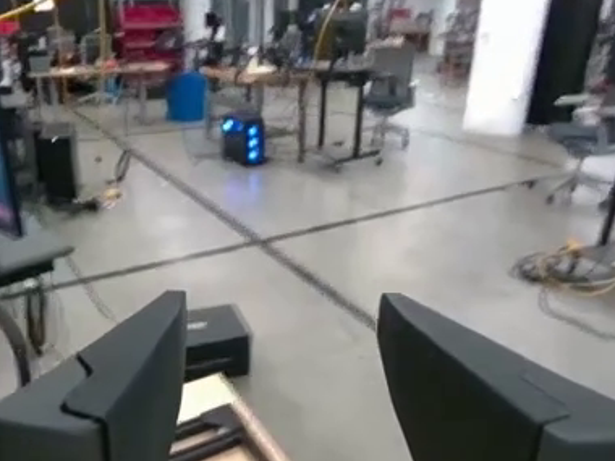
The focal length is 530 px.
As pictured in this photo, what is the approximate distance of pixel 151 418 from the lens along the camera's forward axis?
0.077 meters

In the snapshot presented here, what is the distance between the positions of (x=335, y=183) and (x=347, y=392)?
9.451 ft

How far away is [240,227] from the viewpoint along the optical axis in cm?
391.6

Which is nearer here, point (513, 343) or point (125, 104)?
point (513, 343)

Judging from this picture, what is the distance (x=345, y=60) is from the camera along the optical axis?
5.201m

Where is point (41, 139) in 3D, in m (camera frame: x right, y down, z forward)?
(-2.096, -0.716, 3.886)

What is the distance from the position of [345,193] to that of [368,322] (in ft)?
6.619

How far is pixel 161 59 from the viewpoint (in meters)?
6.064

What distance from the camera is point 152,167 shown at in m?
5.125

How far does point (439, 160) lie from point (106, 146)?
3596mm

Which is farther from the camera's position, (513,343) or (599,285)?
(599,285)

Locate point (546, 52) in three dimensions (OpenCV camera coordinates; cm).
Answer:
(261.2, -198.0, 621.8)

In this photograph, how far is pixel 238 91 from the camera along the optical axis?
248.97 inches

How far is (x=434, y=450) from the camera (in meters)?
0.085

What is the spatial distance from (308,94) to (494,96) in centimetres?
213.6

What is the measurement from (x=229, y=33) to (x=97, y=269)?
12.755 ft

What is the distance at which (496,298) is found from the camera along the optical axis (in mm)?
3245

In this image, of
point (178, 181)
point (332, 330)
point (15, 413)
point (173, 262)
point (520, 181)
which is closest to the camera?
point (15, 413)

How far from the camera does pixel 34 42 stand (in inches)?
198.56

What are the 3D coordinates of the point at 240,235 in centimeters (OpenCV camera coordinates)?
(-49.7, 3.5, 379.5)

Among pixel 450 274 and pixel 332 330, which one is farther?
pixel 450 274

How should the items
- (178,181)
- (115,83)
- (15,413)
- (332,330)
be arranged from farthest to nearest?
(115,83)
(178,181)
(332,330)
(15,413)

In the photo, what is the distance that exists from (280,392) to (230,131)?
3.666 meters
